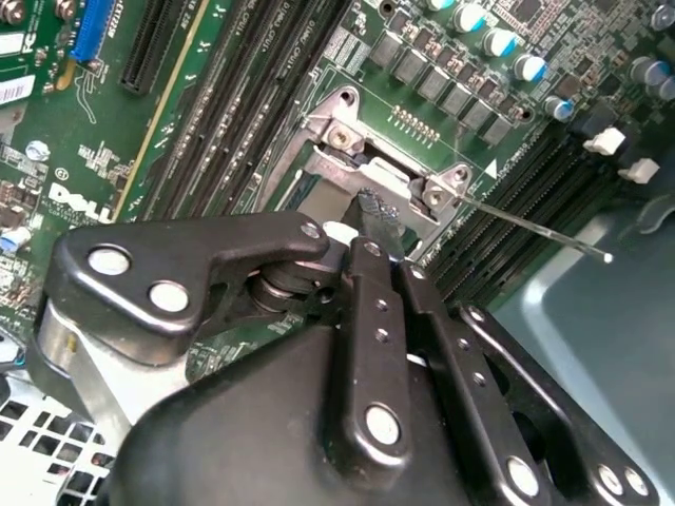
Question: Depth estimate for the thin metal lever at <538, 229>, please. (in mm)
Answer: 129 millimetres.

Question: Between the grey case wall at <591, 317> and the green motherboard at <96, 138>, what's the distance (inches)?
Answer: 8.2 inches.

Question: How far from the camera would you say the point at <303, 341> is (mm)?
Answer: 80 millimetres.

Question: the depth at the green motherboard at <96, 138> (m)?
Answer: 0.163 metres.

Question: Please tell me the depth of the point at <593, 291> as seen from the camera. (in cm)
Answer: 17.3 centimetres.

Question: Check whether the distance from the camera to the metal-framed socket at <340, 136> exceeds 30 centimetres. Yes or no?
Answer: No.

